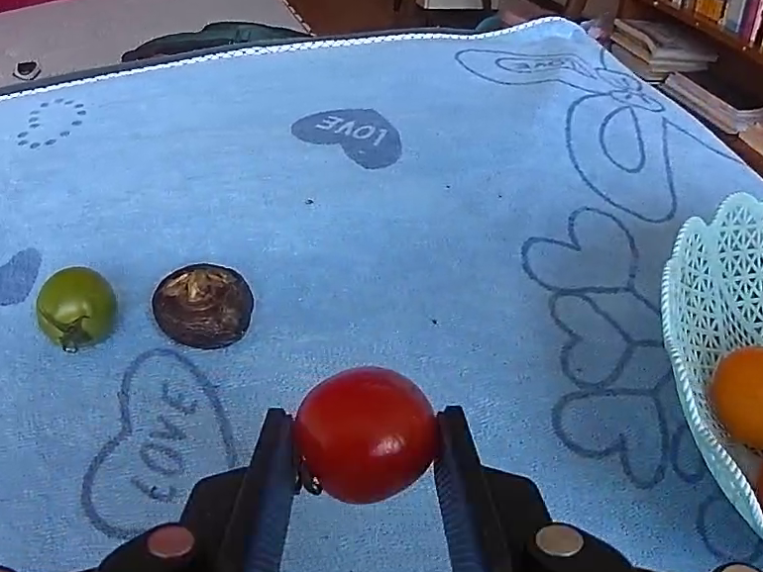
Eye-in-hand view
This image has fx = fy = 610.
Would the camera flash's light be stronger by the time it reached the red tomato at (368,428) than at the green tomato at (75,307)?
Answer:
yes
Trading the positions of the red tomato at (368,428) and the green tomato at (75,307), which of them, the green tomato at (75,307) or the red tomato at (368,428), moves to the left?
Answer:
the red tomato
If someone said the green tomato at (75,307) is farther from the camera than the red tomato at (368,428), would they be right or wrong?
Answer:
right
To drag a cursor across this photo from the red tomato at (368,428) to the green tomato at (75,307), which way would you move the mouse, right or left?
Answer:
left
